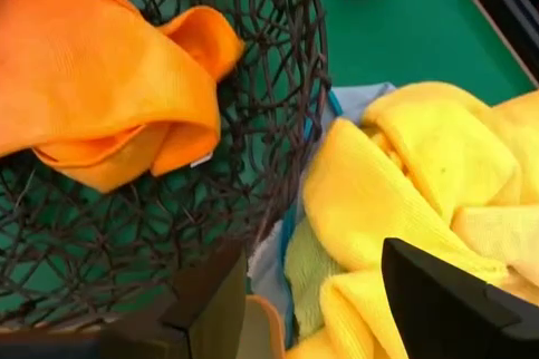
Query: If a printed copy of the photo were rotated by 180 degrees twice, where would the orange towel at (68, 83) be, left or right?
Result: left
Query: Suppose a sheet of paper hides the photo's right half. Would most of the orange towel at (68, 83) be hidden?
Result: no
